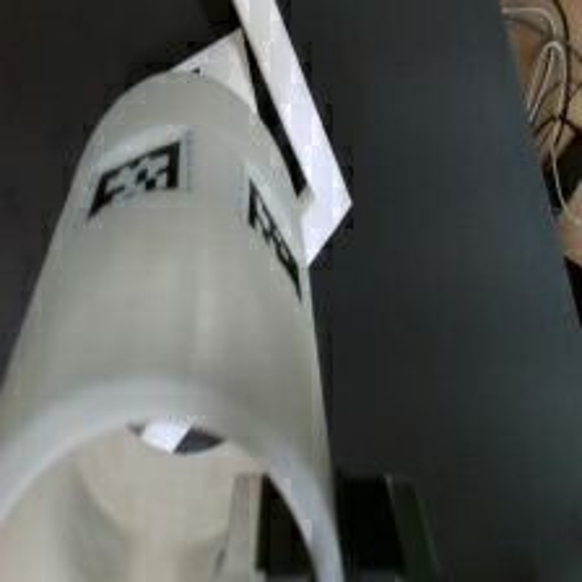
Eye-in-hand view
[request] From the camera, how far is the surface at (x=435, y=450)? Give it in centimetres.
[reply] around 38.8 cm
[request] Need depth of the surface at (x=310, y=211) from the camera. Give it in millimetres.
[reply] around 289 mm
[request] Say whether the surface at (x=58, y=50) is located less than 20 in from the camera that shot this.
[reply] yes
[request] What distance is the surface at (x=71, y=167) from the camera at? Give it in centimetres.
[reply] around 28.3 cm
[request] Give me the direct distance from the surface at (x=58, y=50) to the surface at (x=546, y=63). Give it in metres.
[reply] around 1.311 m
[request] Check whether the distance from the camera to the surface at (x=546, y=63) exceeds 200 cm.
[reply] no
